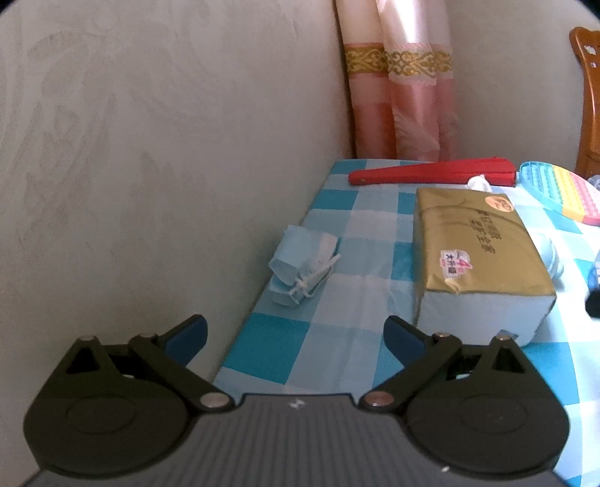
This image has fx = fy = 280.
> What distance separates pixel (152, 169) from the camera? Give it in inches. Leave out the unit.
5.0
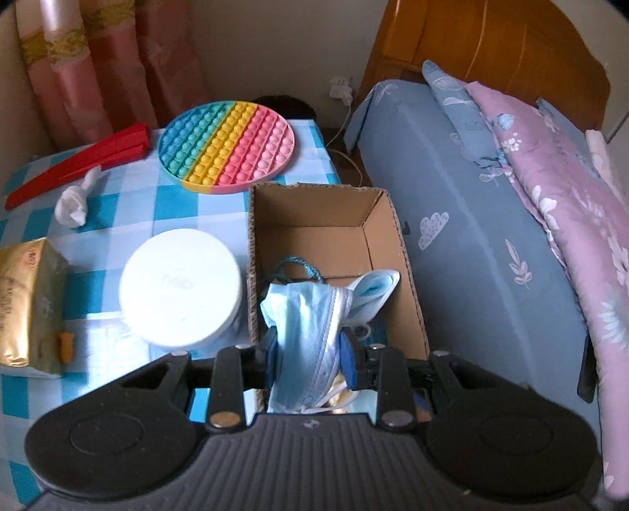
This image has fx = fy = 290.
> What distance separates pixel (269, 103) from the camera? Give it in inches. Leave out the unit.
38.5
